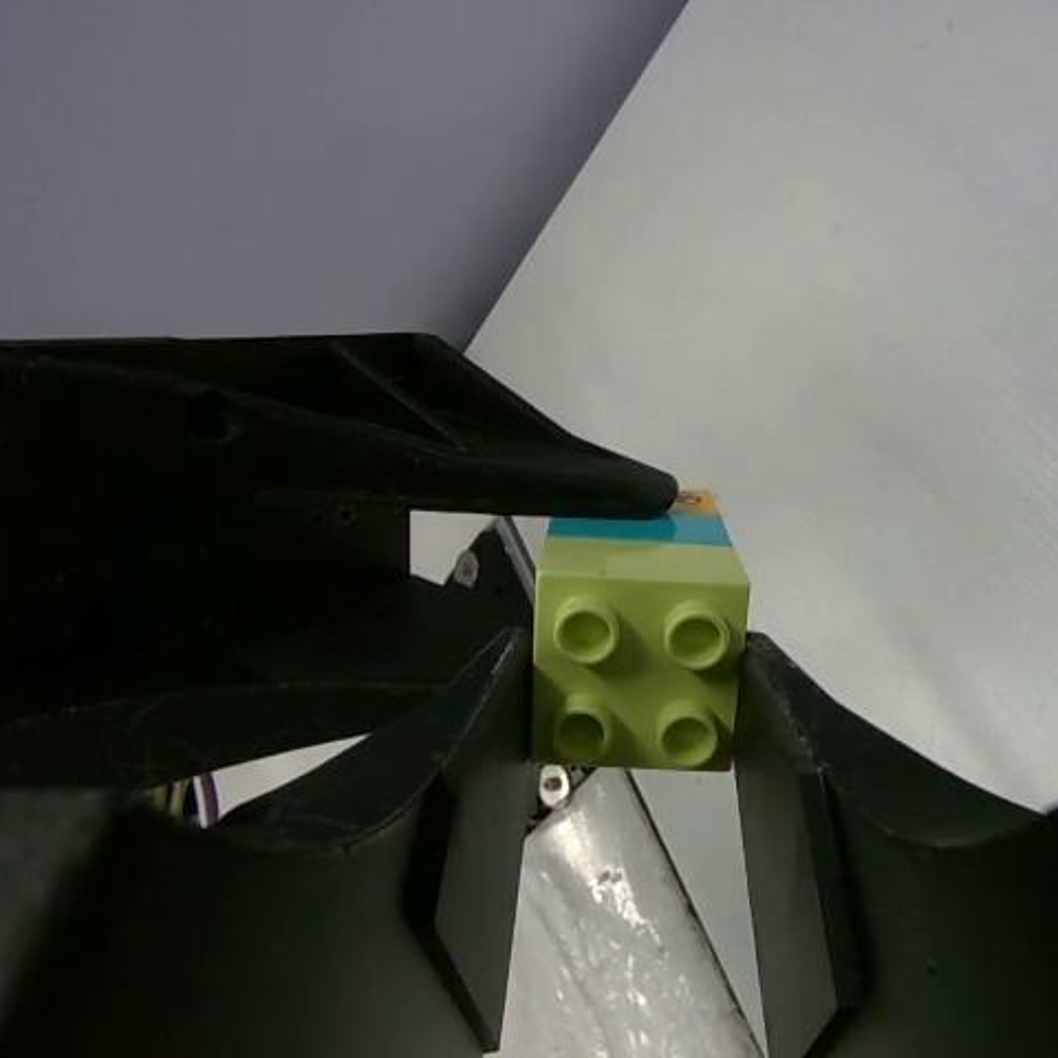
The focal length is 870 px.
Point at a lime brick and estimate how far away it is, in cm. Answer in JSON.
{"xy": [644, 600], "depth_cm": 13.0}
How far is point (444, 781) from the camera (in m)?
0.083
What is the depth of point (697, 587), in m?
0.129
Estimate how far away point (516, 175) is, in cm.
65.7
